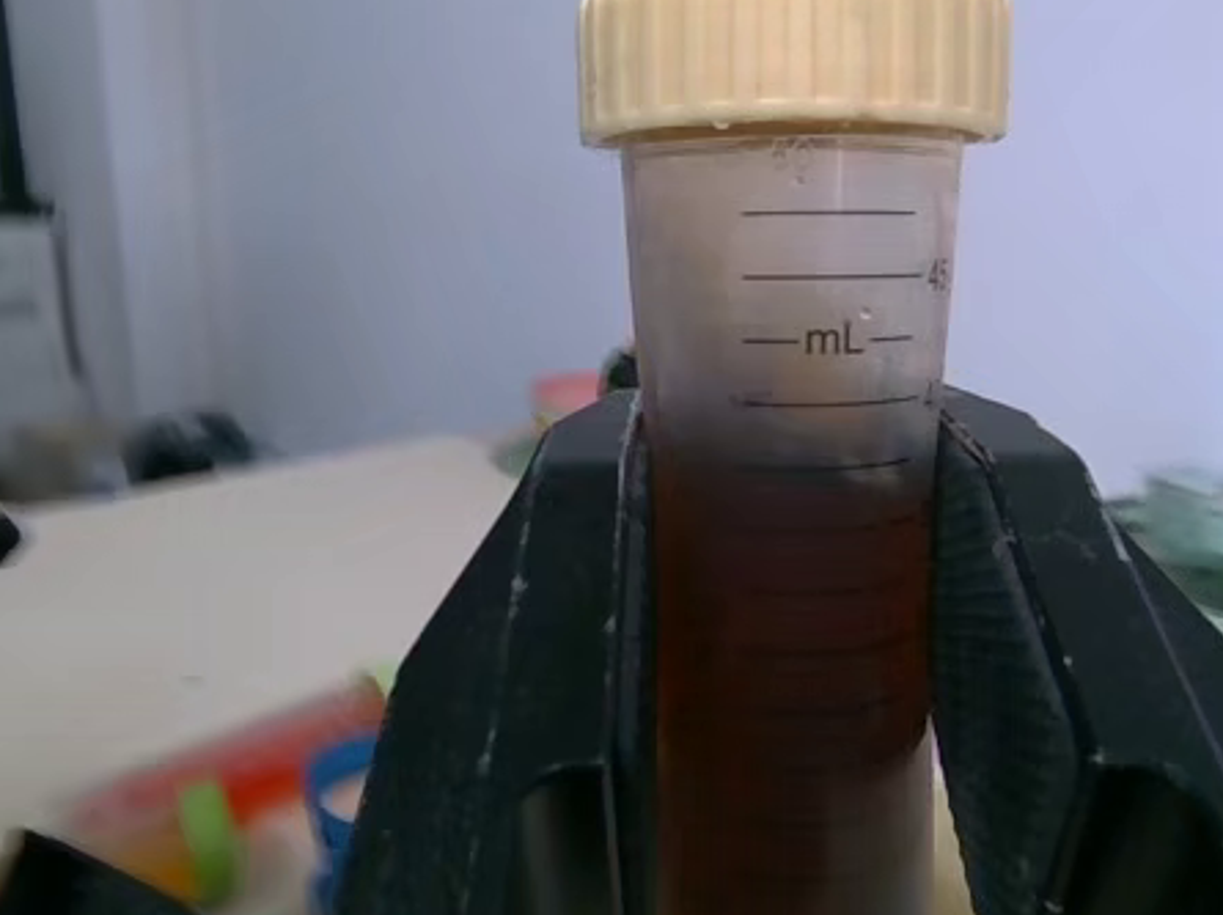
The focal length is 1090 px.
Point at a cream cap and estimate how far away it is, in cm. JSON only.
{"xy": [759, 31], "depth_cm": 7.0}
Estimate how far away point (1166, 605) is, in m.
0.065
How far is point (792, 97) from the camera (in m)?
0.070
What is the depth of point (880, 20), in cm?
7.0
